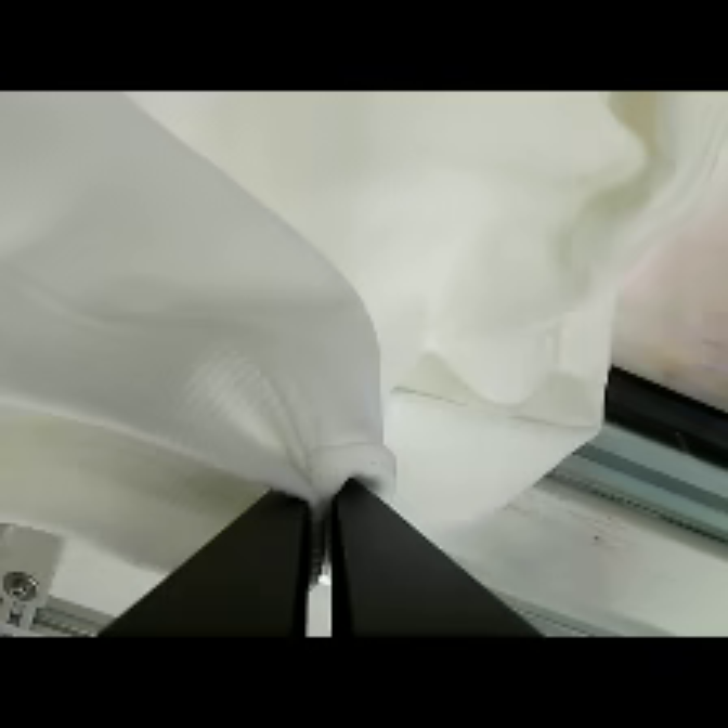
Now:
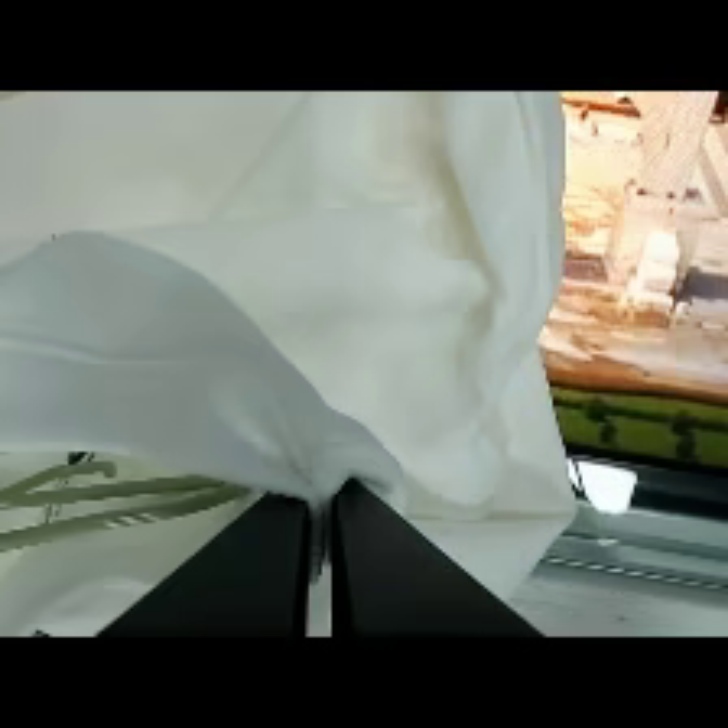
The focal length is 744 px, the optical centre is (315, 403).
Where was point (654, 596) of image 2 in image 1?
[634, 525]
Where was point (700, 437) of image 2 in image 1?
out of view
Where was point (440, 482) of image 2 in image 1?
[488, 373]
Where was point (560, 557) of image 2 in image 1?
[563, 472]
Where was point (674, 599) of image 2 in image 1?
[650, 531]
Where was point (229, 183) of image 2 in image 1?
out of view
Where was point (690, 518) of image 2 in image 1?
[694, 459]
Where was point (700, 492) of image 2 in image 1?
[712, 437]
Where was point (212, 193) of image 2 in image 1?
out of view
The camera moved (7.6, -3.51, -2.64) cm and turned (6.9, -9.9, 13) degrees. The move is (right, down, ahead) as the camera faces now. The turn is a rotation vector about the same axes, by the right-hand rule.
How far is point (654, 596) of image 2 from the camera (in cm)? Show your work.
In image 1: (634, 525)
Lens distortion: small
With the camera's turn undone = (634, 525) rotated by (-6.9, 9.9, -13) degrees = (843, 535)
Shift in x = 843 − 654 = 189 px
Pixels from centre = 843 − 315 = 528 px
Depth = (focal length × move right − pixels from centre × move ahead) ÷ shift = (744 × 7.6 − 528 × (-2.64)) ÷ 189 = (5654.4 − (-1393.92)) ÷ 189 = 7048.32 ÷ 189 = 37.3 cm
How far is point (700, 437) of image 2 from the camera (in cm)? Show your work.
In image 1: out of view, so can't triangulate
Depth ≈ 33.9 cm
